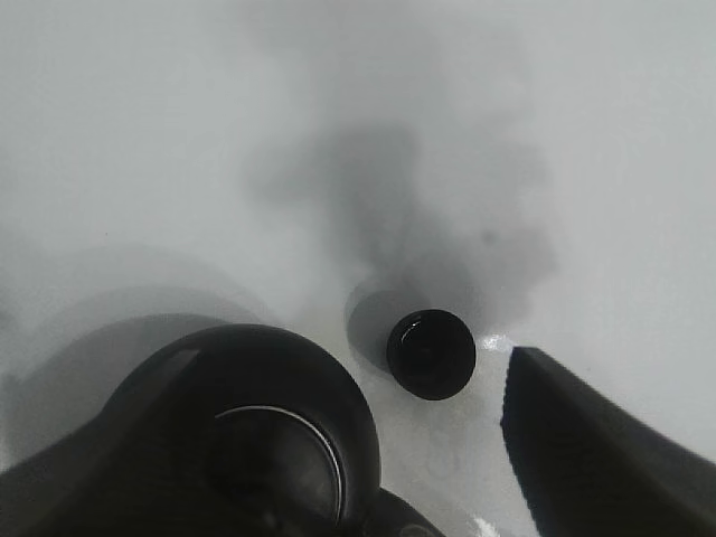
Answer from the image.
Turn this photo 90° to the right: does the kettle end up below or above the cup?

above

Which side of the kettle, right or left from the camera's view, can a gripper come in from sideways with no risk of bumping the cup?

left

